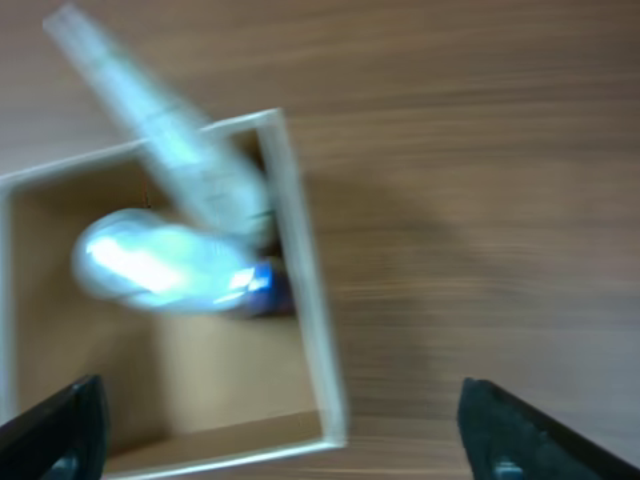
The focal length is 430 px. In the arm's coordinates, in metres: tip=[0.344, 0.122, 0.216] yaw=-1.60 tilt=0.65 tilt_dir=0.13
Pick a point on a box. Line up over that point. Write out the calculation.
Box: at (223, 384)
Going straight down, the gripper lands at: (333, 353)
Error right in the image ≈ -0.083 m
Error up in the image ≈ -0.023 m
Image right, in the arm's axes = (cos(yaw), sin(yaw)) = (cos(-1.60), sin(-1.60)) = (-0.029, -1.000)
Image up, in the arm's axes = (-sin(yaw), cos(yaw)) = (1.000, -0.029)
Move = error right × image right + error up × image up = -0.083 × (-0.029, -1.000) + (-0.023) × (1.000, -0.029) = (-0.021, 0.084) m
New position = tip + move = (0.344, 0.122) + (-0.021, 0.084) = (0.323, 0.206) m
Distance to move = √((-0.021)² + 0.084²) = 0.087 m
Lined up before moving (within 0.02 m)? 0.087 ≥ 0.02, so no
